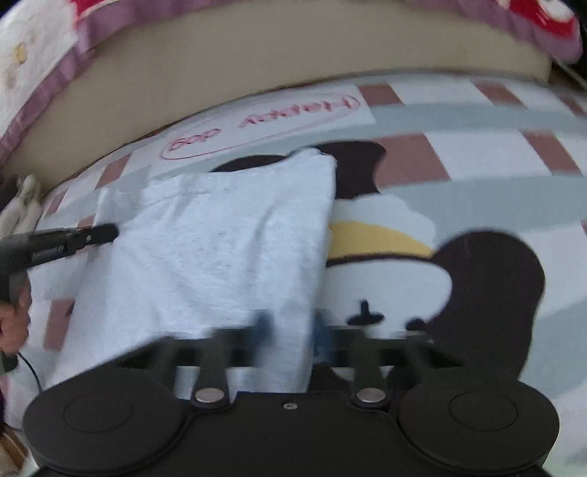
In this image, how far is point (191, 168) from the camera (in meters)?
0.305

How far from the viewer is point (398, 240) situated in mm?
190

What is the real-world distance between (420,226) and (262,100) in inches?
11.56

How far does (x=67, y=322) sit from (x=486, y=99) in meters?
0.608

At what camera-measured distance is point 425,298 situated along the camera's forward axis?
16.3cm

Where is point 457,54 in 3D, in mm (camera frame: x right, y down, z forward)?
(267, -312, 274)

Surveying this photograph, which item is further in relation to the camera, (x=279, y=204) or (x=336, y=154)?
(x=336, y=154)

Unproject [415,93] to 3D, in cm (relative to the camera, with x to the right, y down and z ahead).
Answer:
(17.0, -21.1, 28.3)

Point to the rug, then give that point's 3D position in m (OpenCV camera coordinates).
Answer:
(477, 176), at (0.177, -0.071, 0.199)

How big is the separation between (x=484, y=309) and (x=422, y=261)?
0.058m

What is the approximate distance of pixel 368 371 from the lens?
0.068 meters

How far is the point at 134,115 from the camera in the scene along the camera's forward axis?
0.371 m

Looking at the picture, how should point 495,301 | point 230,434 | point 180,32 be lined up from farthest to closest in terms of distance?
point 180,32 > point 495,301 > point 230,434

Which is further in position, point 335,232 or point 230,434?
point 335,232

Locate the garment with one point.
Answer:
[220,250]

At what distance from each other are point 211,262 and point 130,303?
0.282 ft

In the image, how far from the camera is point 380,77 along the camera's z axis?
32.1 cm

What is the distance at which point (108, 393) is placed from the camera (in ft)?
0.157

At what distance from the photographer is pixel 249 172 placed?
0.794 ft
